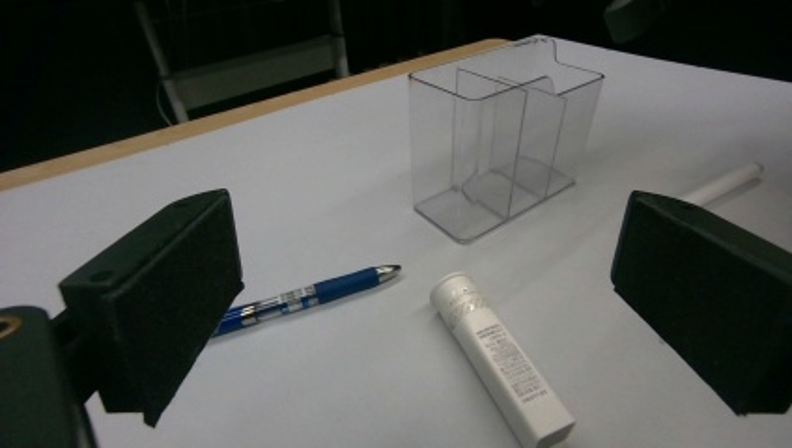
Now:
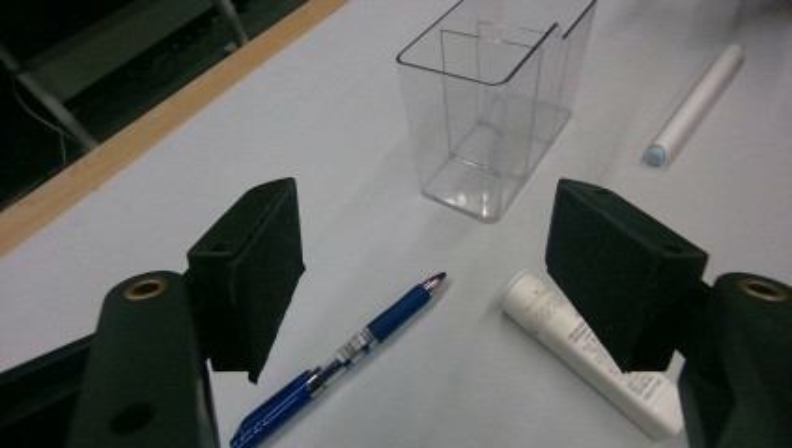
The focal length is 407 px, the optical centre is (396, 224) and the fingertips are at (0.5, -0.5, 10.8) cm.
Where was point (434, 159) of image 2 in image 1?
[435, 186]
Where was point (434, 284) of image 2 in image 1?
[387, 271]
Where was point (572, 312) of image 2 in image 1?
[492, 313]
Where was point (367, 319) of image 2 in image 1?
[318, 279]
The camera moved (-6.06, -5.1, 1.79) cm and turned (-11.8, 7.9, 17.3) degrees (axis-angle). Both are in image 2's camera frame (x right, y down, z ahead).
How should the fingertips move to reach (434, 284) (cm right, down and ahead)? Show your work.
In image 1: (387, 271)
Lens distortion: small
With the camera's turn undone = (387, 271) rotated by (11.8, -7.9, -17.3) degrees = (333, 197)
Disparity in x = 333 - 434 = -101 px
Pixels from centre = 333 - 396 = -63 px
Depth = (focal length · move right - pixels from centre · move ahead) / disparity = (407 · (-6.06) - (-63) · 1.79) / (-101) = (-2466.42 - (-112.77)) / (-101) = -2353.65 / (-101) = 23.3 cm
Right of the camera = (x - centre x) · depth / focal length = (434 - 396) · 23.3 / 407 = 2.2 cm
Down from the camera = (y - centre y) · depth / focal length = (284 - 224) · 23.3 / 407 = 3.4 cm
Offset = (right, down, depth) - fingertips = (2.2, 3.4, 23.3) - (0.5, -0.5, 10.8) = (1.7, 3.9, 12.5) cm
Between the fingers? no
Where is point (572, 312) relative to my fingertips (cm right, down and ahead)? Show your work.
In image 1: (492, 313)
Lens distortion: small
With the camera's turn undone = (492, 313) rotated by (11.8, -7.9, -17.3) degrees = (443, 205)
Disparity in x = 443 - 572 = -129 px
Pixels from centre = 443 - 396 = 47 px
Depth = (focal length · move right - pixels from centre · move ahead) / disparity = (407 · (-6.06) - 47 · 1.79) / (-129) = (-2466.42 - 84.13) / (-129) = -2550.55 / (-129) = 19.8 cm
Right of the camera = (x - centre x) · depth / focal length = (572 - 396) · 19.8 / 407 = 8.6 cm
Down from the camera = (y - centre y) · depth / focal length = (312 - 224) · 19.8 / 407 = 4.3 cm
Offset = (right, down, depth) - fingertips = (8.6, 4.3, 19.8) - (0.5, -0.5, 10.8) = (8.1, 4.8, 9.0) cm
Between the fingers? no
